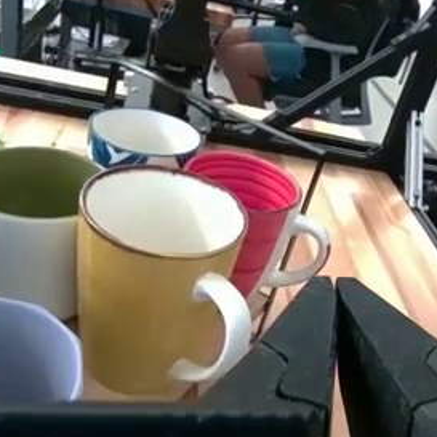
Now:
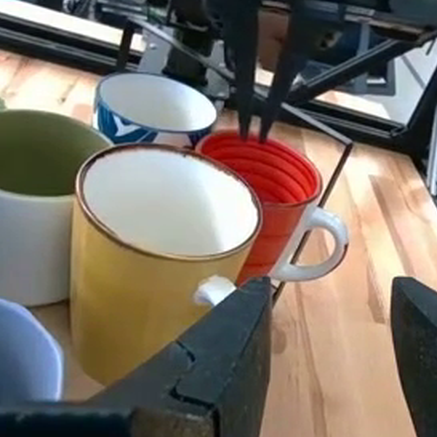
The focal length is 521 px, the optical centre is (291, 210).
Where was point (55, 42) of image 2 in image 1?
[42, 92]
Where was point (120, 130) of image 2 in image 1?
[114, 158]
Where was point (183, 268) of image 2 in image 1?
[181, 265]
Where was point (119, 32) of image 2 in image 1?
[103, 79]
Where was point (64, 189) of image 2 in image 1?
[66, 211]
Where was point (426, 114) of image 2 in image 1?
[398, 132]
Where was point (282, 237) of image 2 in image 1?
[269, 242]
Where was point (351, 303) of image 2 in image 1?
hidden
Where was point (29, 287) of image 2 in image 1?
[39, 298]
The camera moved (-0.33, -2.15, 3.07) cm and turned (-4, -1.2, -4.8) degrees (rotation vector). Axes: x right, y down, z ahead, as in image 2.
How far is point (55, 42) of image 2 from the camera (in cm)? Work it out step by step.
In image 1: (42, 92)
Lens distortion: small
Without the rotation = (42, 92) rotated by (4, 1.2, 4.8) degrees = (63, 34)
Disparity in x = 63 - 55 = 8 px, too small to triangulate
Depth ≈ 71.1 cm
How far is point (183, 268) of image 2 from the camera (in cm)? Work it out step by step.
In image 1: (181, 265)
Lens distortion: small
Without the rotation = (181, 265) rotated by (4, 1.2, 4.8) degrees = (190, 219)
Disparity in y = 219 - 268 = -49 px
Pixels from centre = 219 - 210 = 9 px
Depth = (focal length · move down - pixels from centre · move ahead) / disparity = (521 · (-2.15) - 9 · 3.07) / (-49) = (-1120.15 - 27.63) / (-49) = -1147.78 / (-49) = 23.4 cm
